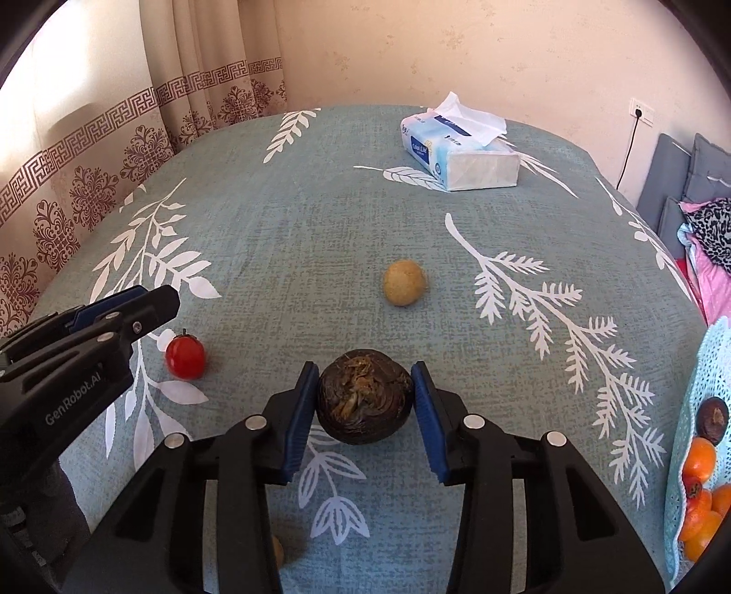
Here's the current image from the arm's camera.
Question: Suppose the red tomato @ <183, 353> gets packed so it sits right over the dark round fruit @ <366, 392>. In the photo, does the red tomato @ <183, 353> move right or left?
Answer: right

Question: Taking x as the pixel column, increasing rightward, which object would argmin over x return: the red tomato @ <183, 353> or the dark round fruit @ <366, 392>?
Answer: the red tomato

